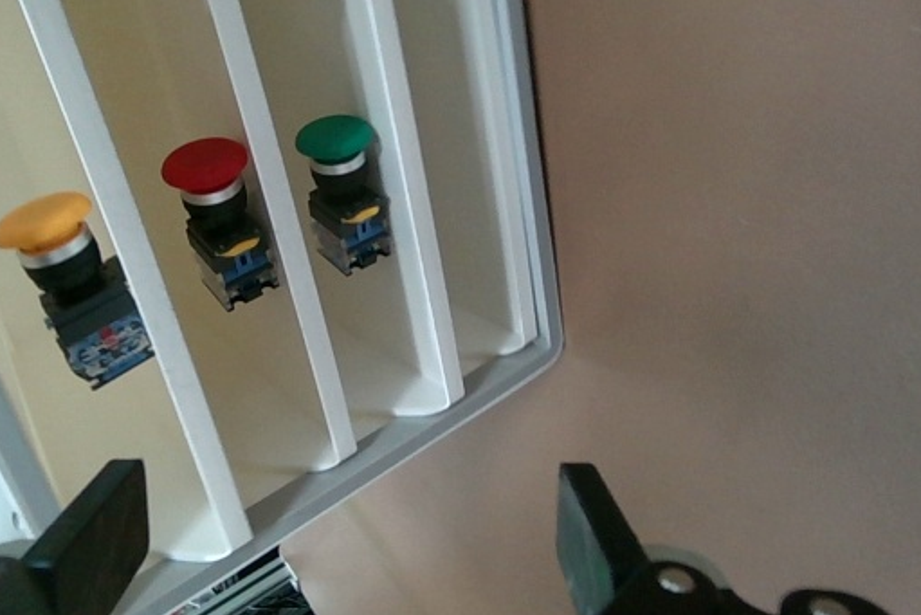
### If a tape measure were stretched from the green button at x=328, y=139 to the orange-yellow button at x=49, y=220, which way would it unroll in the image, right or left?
Left

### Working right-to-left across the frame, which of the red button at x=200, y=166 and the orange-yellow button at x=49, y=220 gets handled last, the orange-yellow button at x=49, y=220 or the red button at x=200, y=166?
The orange-yellow button

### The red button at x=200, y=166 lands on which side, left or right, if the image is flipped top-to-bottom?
Left

